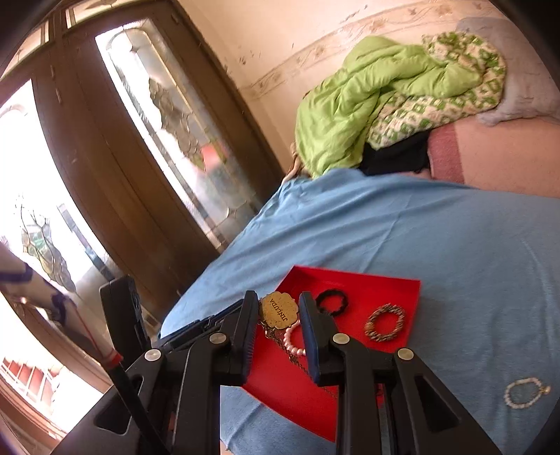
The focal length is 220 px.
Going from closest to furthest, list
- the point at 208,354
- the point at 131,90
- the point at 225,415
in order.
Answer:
the point at 208,354 < the point at 225,415 < the point at 131,90

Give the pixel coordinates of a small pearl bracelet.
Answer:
(525, 392)

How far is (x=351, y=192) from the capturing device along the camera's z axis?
546 mm

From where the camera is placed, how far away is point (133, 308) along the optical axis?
132 mm

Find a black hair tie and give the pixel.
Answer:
[333,303]

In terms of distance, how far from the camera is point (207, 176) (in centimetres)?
98.7

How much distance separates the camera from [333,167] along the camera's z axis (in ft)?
2.177

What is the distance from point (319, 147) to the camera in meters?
0.665

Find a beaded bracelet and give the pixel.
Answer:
(385,322)

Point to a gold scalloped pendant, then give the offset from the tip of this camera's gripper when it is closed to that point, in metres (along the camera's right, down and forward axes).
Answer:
(279,310), offset (0.001, 0.001, -0.014)

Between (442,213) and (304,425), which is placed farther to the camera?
(442,213)

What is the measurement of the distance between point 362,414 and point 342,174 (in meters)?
0.683

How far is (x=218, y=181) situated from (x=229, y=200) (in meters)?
0.116

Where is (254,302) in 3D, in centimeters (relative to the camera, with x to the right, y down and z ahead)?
(-1.1, 3.2, 11.1)

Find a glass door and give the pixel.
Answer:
[175, 140]

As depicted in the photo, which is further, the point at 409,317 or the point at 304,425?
the point at 409,317

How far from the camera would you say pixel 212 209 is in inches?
40.47

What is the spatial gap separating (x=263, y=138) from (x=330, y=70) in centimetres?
55.8

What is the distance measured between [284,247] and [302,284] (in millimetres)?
136

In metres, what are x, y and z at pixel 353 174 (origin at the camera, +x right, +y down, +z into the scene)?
(0.245, -0.214, 0.626)

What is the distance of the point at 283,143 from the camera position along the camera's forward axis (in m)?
1.214

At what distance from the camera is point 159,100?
0.766 meters
